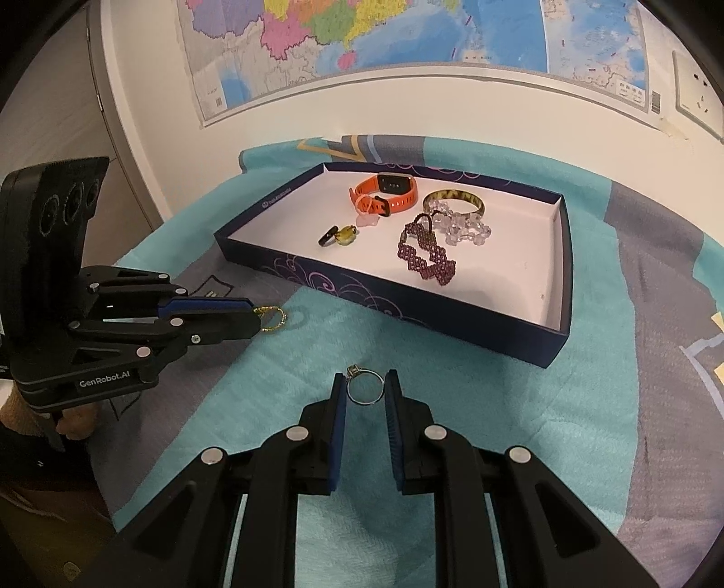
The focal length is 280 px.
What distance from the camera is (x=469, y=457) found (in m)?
0.07

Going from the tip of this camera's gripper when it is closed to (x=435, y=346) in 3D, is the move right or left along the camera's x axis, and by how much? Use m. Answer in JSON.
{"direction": "right", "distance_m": 0.040}

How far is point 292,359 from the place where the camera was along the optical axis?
0.17 meters

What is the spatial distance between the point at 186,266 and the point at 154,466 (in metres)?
0.23

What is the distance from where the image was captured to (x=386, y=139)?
13.58 inches

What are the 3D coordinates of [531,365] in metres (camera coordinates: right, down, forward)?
(0.094, 0.030, 0.134)

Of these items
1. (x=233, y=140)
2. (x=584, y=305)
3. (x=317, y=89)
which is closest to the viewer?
(x=584, y=305)

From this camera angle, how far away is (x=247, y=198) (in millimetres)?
380

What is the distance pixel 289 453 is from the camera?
0.07 metres

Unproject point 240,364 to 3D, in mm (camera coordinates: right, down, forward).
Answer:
(-81, 34, 169)

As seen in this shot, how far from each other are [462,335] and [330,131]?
1.376 feet

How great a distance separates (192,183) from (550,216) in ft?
3.42

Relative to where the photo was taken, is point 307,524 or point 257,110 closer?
point 307,524

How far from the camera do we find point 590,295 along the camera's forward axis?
0.514 feet

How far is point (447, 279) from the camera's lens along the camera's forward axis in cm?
18.5

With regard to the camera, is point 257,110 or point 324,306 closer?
point 324,306

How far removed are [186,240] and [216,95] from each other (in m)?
0.45

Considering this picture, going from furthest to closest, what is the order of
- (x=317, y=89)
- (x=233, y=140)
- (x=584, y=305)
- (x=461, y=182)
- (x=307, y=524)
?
1. (x=233, y=140)
2. (x=317, y=89)
3. (x=461, y=182)
4. (x=584, y=305)
5. (x=307, y=524)

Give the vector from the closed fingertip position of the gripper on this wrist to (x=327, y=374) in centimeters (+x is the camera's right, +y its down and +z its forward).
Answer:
(-2.2, -0.1, 2.6)

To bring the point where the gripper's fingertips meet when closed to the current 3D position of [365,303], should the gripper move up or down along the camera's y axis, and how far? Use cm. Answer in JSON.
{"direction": "up", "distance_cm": 4.2}

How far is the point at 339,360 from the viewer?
0.528 feet

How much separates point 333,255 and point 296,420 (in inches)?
5.50

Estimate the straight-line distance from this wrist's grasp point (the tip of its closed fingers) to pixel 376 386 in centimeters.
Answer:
1.8

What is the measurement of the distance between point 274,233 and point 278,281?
0.269 ft

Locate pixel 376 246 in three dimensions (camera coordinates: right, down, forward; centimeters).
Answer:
(1.1, -5.5, 22.8)

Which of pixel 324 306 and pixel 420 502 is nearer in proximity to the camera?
pixel 420 502

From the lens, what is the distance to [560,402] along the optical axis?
11.6cm
